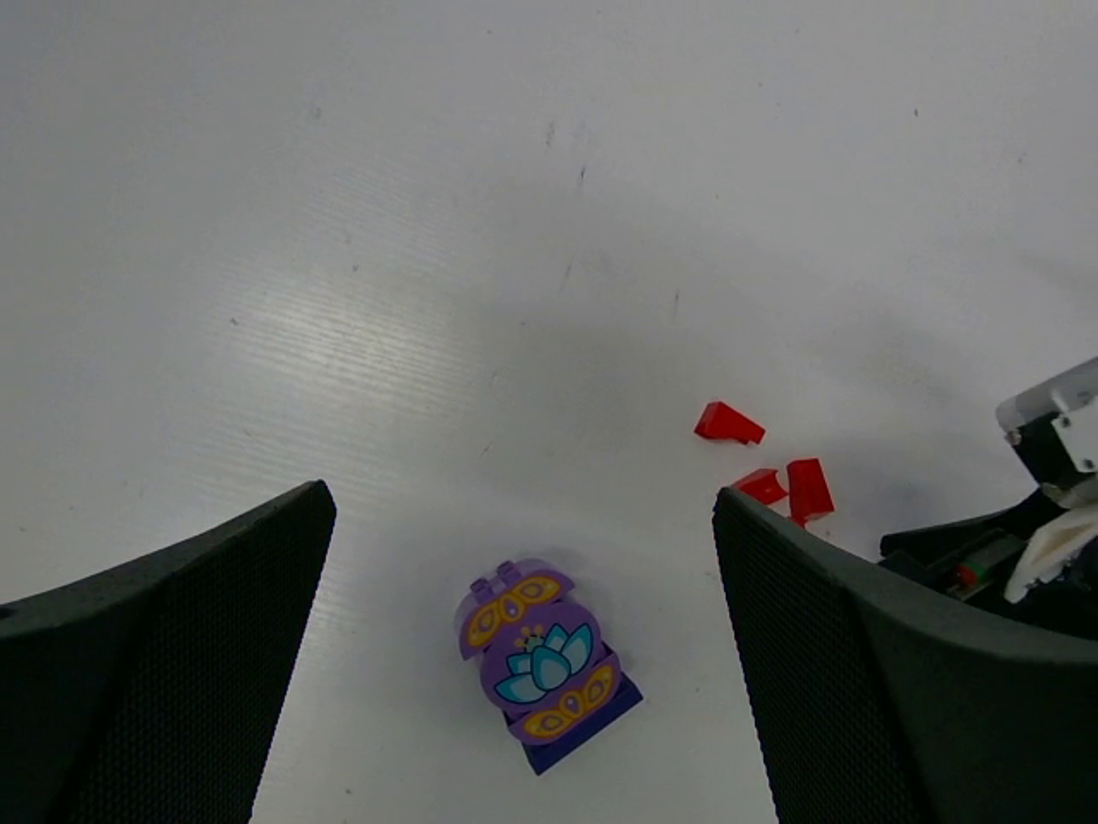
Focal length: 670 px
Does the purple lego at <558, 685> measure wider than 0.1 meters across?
nope

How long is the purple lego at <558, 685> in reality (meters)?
About 0.090 meters, I think.

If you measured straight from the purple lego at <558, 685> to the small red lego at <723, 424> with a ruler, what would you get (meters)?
I get 0.161 meters.

